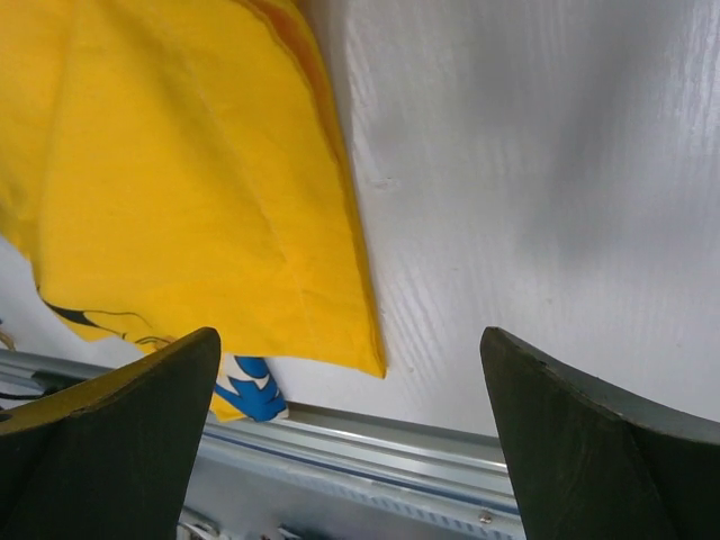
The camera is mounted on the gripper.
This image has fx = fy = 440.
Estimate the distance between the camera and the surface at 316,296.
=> I'd estimate 22.7 cm.
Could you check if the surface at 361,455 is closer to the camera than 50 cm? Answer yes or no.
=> Yes
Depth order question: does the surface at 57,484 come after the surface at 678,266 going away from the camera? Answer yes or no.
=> No
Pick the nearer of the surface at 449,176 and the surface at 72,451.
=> I'd say the surface at 72,451.
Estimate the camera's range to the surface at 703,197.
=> Looks like 12.7 cm.
